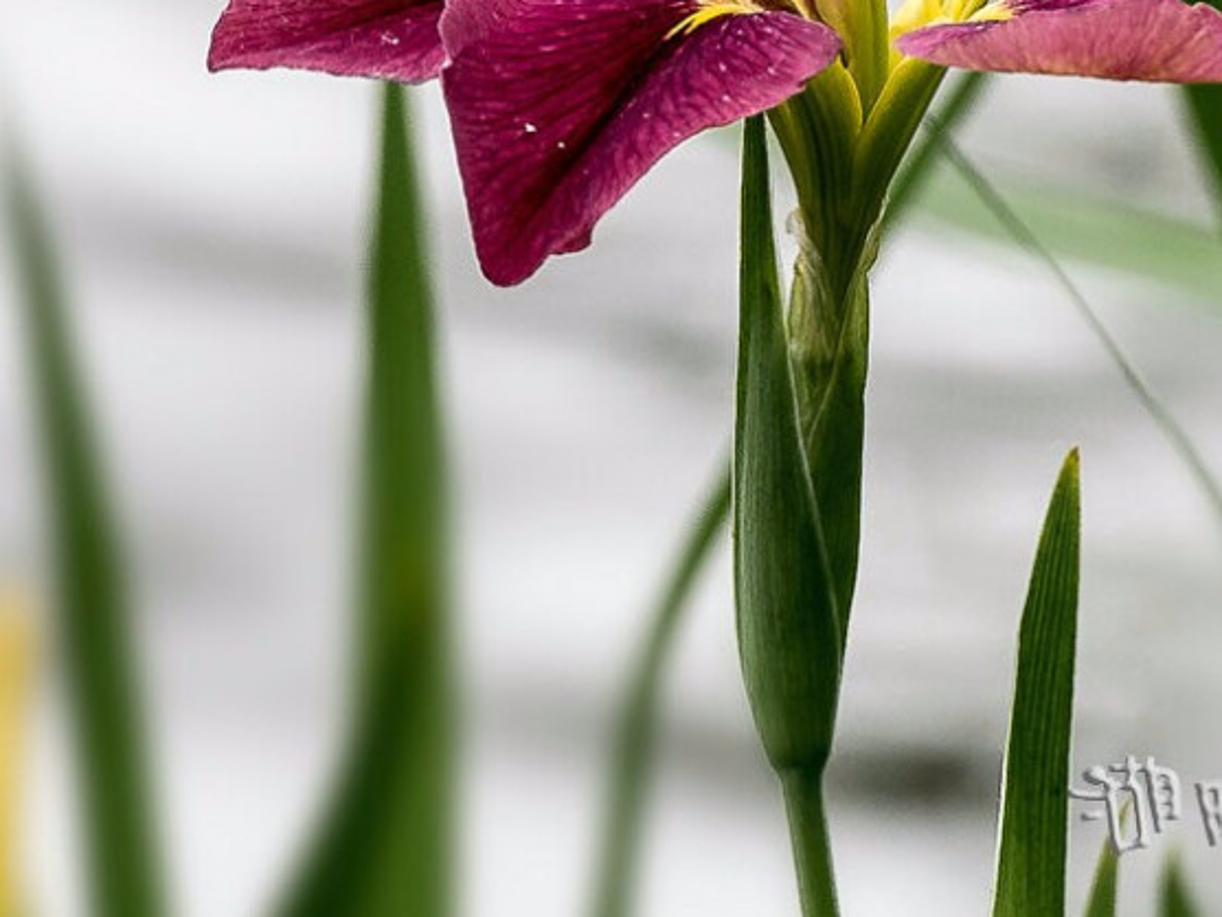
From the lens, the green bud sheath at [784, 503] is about 29.5 cm away.
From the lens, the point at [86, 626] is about 47.6 cm away.
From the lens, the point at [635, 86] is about 29.4 cm away.
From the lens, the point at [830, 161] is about 31.1 cm away.
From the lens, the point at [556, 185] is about 28.6 cm away.
